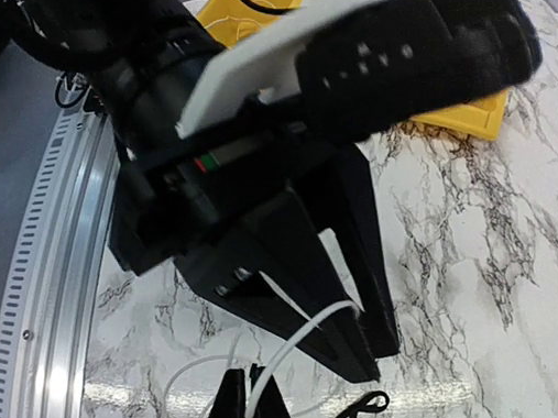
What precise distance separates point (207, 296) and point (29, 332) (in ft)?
0.979

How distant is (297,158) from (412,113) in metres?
0.053

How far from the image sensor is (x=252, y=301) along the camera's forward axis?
14.1 cm

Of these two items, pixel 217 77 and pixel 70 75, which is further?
pixel 70 75

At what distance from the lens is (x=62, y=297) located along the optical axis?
0.336m

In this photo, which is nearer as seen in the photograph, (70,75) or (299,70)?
(299,70)

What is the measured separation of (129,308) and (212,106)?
0.280m

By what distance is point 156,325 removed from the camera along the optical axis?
1.040 feet

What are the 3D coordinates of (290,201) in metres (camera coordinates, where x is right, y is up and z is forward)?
(0.003, 0.002, 0.111)

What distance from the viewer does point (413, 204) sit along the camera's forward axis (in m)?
0.354

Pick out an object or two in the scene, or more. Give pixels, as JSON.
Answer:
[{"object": "white cable", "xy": [288, 343]}]

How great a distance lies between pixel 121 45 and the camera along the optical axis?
4.90 inches

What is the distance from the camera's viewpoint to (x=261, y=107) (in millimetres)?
120

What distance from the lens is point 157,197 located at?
96 millimetres

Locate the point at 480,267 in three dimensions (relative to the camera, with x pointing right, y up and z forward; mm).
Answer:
(187, -55, 317)

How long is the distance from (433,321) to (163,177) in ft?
0.917

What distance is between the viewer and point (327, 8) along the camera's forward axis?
0.067m

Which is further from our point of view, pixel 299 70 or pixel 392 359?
pixel 392 359
